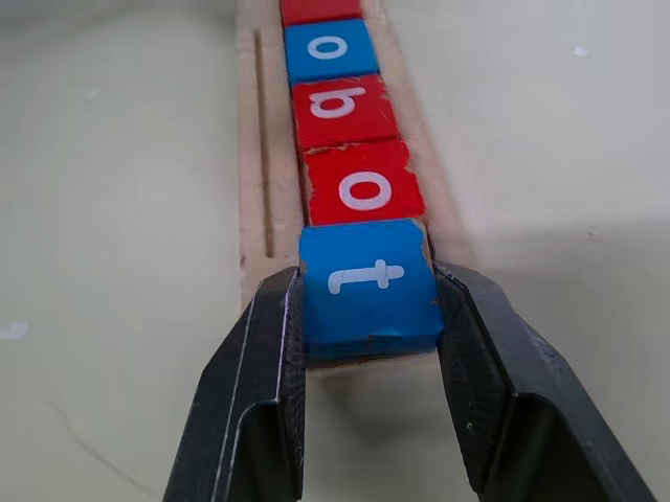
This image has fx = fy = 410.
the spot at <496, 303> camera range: 7.3 cm.
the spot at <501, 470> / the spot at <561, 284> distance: 6.3 cm.
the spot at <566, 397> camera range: 5.7 cm.
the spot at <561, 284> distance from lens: 10.9 cm.
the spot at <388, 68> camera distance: 14.8 cm.
